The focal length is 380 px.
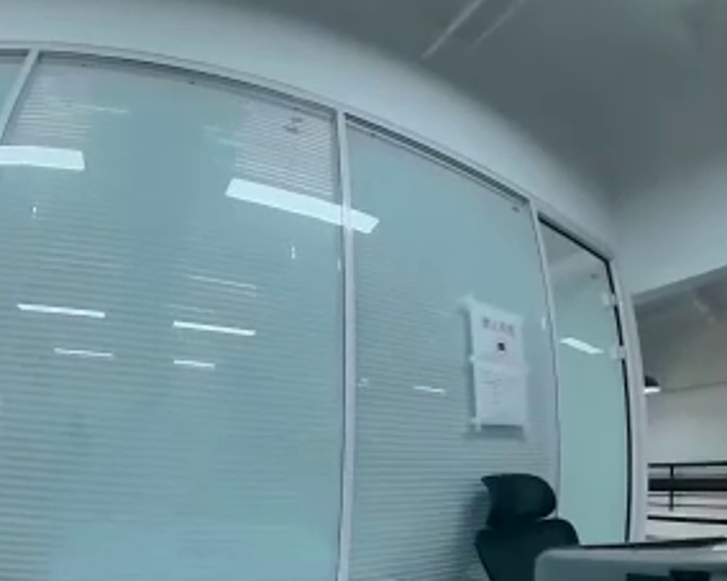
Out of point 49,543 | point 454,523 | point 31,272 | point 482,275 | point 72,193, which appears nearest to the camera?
point 49,543

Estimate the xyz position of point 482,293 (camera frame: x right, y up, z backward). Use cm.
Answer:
(48.3, -0.1, -163.8)

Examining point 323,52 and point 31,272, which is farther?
point 323,52

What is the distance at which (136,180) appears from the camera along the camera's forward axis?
3.323 ft

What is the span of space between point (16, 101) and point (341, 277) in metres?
1.189

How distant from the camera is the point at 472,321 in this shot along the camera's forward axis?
60.60 inches

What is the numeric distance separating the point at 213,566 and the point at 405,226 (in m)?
1.298

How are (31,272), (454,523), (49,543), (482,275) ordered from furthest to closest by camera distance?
(482,275)
(454,523)
(31,272)
(49,543)

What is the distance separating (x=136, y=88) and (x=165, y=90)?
0.309 feet

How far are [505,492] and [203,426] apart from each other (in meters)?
1.021

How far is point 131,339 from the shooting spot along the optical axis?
84.5cm

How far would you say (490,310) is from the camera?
63.93 inches

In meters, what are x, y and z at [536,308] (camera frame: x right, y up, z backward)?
(0.800, -0.059, -1.838)

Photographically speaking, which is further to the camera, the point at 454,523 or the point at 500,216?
the point at 500,216

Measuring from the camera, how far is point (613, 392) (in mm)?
2197

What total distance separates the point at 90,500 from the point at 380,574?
2.839 ft

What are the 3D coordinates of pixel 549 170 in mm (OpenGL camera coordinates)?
(1141, 757, -2454)

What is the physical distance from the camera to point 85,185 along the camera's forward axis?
92.6cm

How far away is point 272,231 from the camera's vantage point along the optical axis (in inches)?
46.58

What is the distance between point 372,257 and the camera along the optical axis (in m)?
1.364

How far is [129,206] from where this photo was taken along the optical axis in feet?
3.188

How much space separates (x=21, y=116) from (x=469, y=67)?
2311 millimetres

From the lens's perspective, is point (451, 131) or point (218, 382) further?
point (451, 131)
